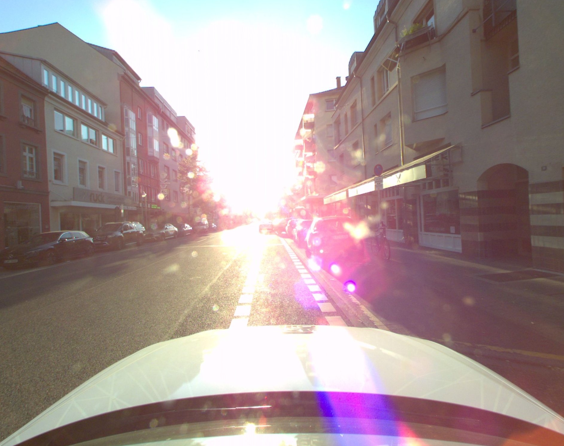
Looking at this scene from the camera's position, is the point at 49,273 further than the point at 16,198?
No

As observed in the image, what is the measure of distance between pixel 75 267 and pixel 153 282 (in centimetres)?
582

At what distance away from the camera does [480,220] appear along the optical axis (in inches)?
339

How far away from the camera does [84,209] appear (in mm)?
21059

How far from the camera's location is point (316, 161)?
3577cm

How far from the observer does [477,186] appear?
8.62m

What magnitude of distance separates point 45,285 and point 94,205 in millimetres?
15360

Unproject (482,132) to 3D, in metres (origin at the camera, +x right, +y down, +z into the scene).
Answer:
(5.81, -2.58, 8.20)

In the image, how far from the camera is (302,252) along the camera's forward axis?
13145 millimetres

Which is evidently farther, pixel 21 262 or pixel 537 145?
pixel 21 262

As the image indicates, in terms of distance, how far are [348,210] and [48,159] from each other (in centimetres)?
2225

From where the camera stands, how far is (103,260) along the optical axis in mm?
13050

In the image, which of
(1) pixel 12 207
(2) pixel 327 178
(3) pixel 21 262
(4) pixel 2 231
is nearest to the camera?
(3) pixel 21 262

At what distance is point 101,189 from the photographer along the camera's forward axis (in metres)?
24.7

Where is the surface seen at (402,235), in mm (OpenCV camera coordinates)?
(5933, 602, 14194)

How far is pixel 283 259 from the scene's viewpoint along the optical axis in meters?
11.0

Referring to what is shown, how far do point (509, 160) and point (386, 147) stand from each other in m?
8.04

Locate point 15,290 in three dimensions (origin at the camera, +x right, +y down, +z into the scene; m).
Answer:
(-6.69, 1.66, 7.51)

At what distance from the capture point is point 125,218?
91.1 feet

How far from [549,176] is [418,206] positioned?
6.14 metres

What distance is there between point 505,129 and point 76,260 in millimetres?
17773

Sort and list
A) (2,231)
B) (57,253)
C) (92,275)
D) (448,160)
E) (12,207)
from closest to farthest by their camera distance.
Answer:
(92,275) → (448,160) → (57,253) → (2,231) → (12,207)

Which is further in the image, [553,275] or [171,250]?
[171,250]
